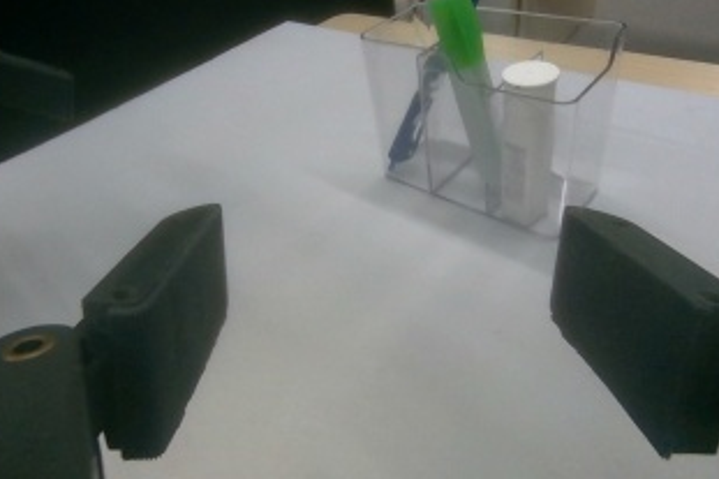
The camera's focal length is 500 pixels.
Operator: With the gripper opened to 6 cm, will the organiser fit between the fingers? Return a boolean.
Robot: False
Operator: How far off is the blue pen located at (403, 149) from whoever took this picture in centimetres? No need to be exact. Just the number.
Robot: 32
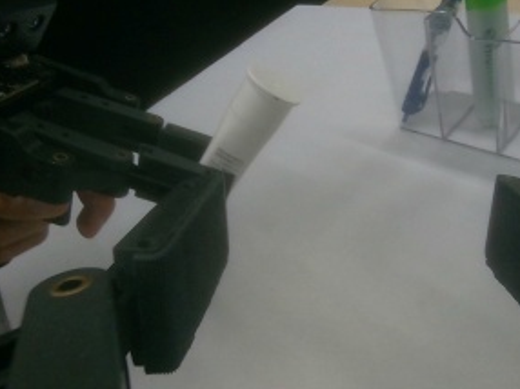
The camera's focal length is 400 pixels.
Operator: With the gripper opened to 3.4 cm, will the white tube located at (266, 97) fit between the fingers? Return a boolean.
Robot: True
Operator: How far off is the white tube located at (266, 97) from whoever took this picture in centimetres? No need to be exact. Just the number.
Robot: 16
